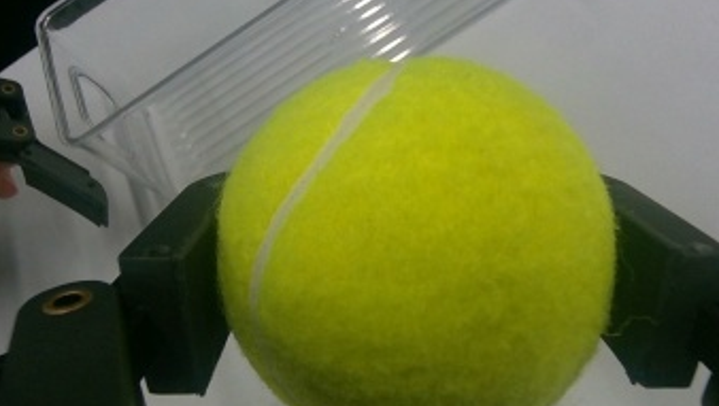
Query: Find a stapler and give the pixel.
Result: This image doesn't seem to have a stapler in it.
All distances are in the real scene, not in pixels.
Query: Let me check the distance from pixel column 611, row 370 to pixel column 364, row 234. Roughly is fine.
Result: Approx. 0.14 m
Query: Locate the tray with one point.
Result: column 237, row 73
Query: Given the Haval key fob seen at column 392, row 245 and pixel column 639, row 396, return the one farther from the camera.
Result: I don't see the Haval key fob anywhere in the frame.
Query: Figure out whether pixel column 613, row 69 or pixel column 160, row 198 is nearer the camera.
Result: Pixel column 613, row 69
